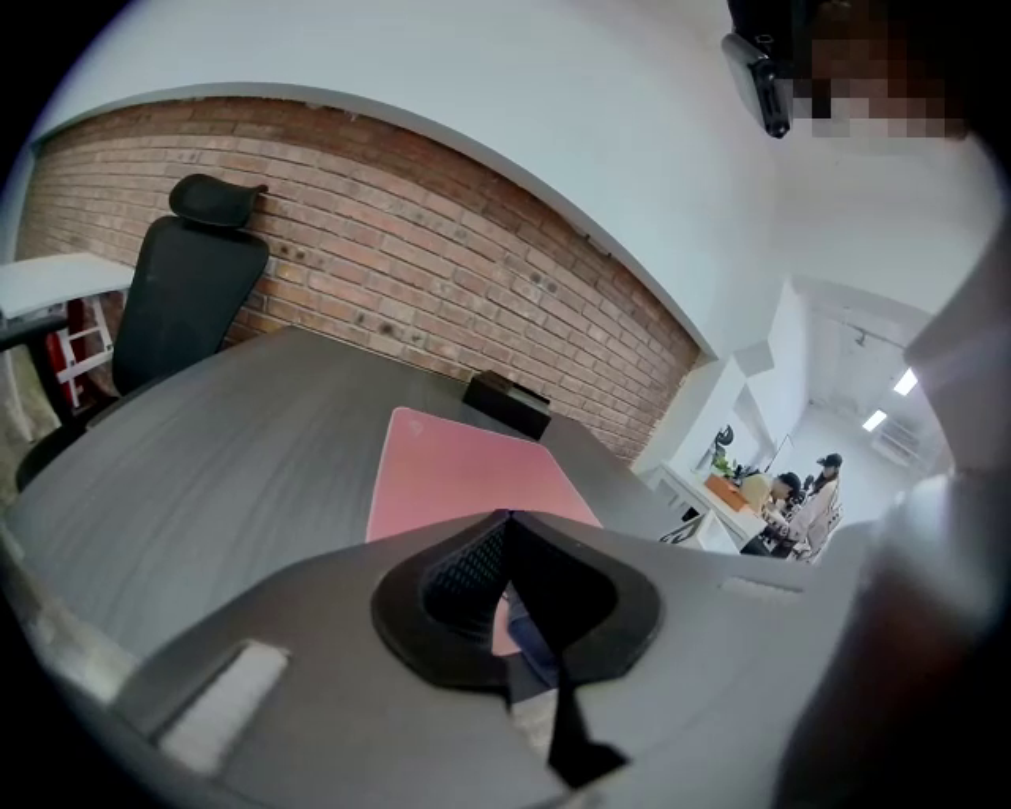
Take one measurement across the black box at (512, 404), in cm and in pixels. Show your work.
Physical span ≈ 25.0 cm
Endpoints: (469, 383), (549, 423)
Span in pixels = √((549 − 469)² + (423 − 383)²) = 89 px
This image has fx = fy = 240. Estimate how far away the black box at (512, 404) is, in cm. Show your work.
Distance = focal length × physical span ÷ span in pixels = 240 × 25.0 ÷ 89 = 67.4 cm
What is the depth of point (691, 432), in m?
1.152
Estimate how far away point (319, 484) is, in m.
0.231
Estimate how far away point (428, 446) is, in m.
0.411
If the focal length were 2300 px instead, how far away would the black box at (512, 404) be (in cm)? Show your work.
Distance = focal length × physical span ÷ span in pixels = 2300 × 25.0 ÷ 89 = 646.1 cm
